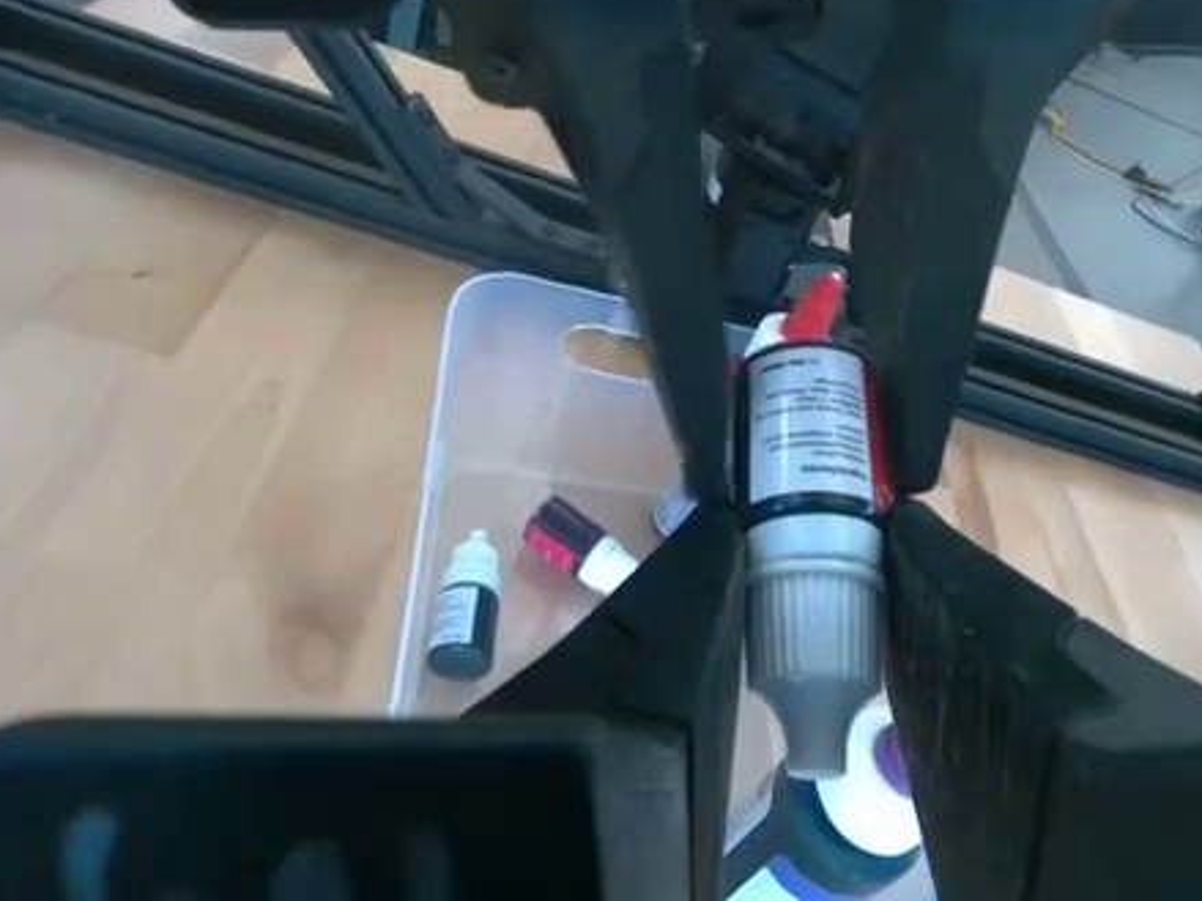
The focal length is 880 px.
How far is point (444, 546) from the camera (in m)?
0.30
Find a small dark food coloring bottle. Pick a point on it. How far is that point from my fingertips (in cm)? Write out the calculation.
Where the fingertips would meet: at (810, 558), depth: about 10.9 cm
Small dark food coloring bottle: at (464, 623), depth: about 25.3 cm
Ahead = object depth - fingertip depth = 25.3 - 10.9 = 14.4 cm
Right of the fingertips: about -8.6 cm
Down from the fingertips: about 4.3 cm
Straight-line distance = sqrt(ahead^2 + right^2 + down^2) = sqrt(14.4^2 + (-8.6)^2 + 4.3^2) = 17.3 cm
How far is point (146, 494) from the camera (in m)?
0.27
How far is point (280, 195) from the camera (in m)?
0.39
